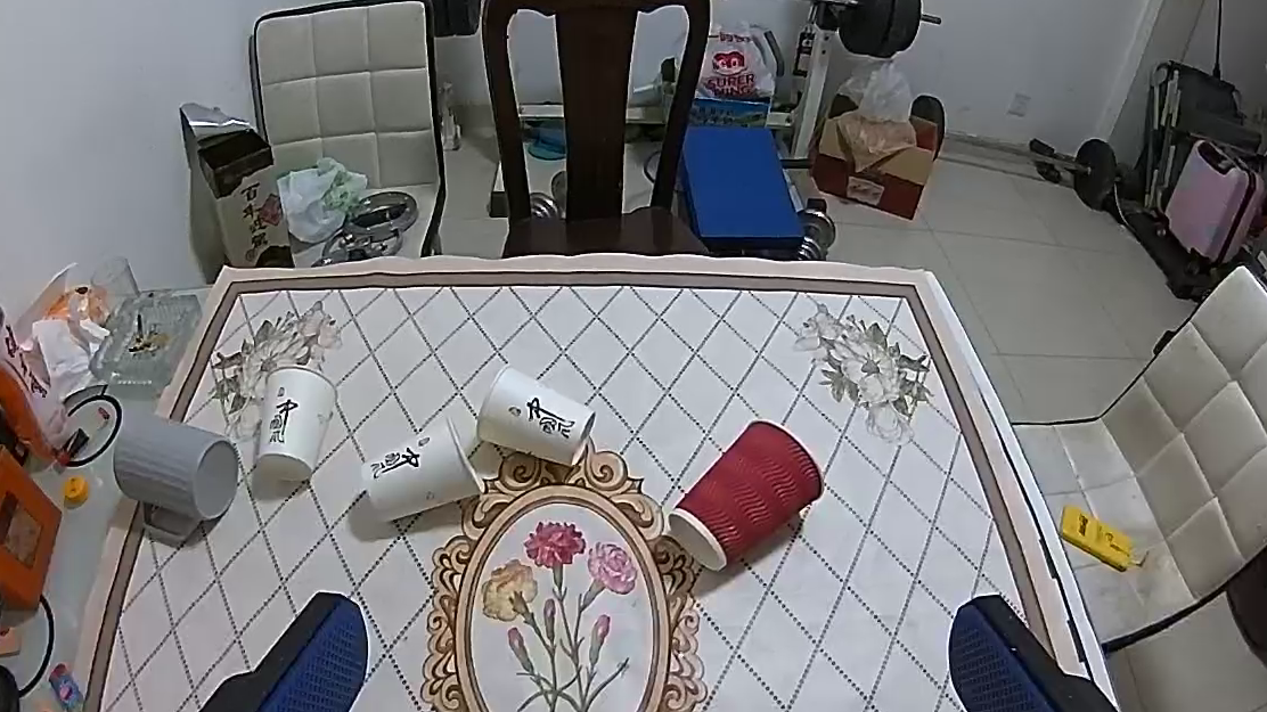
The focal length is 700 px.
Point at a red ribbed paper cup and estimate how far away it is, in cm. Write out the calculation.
Position in the image: (749, 494)
Opposite edges: (710, 467), (779, 531)
Span in pixels = √((779 - 710)² + (531 - 467)²) = 94 px
Real span ≈ 7.8 cm
Distance from the camera = focal length × real span / span in pixels = 700 × 7.8 / 94 = 58.1 cm
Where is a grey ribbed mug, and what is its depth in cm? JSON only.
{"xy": [176, 472], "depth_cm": 50.3}
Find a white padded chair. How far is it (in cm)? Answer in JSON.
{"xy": [1221, 445], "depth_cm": 86.4}
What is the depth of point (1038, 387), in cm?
180.4
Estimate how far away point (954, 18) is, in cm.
223.3
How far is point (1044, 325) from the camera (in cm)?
199.1
